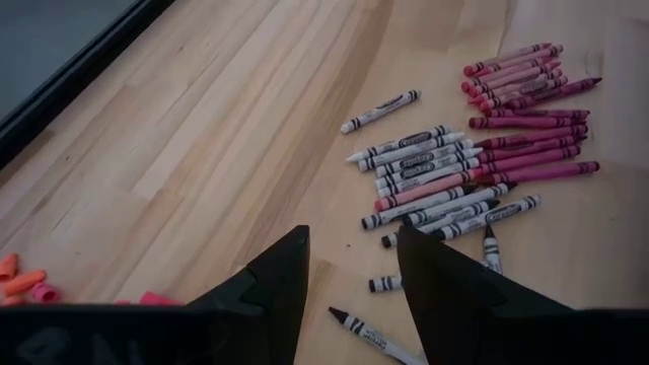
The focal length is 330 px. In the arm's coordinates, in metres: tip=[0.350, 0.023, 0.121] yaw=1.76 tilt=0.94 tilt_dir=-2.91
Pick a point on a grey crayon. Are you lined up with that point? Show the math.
Grey crayon: at (407, 97)
Spot straight below the gripper: (353, 318)
Offset right in the image ≈ 0.055 m
Offset up in the image ≈ 0.183 m
Image right, in the arm's axes = (cos(yaw), sin(yaw)) = (cos(1.76), sin(1.76)) = (-0.188, 0.982)
Image up, in the arm's axes = (-sin(yaw), cos(yaw)) = (-0.982, -0.188)
Move = offset right × image right + offset up × image up = 0.055 × (-0.188, 0.982) + 0.183 × (-0.982, -0.188) = (-0.190, 0.020) m
Target = tip + move = (0.350, 0.023) + (-0.190, 0.020) = (0.160, 0.043) m
Length of the move = √((-0.190)² + 0.020²) = 0.191 m
Lined up (within 0.02 m)? 0.191 ≥ 0.02, so no
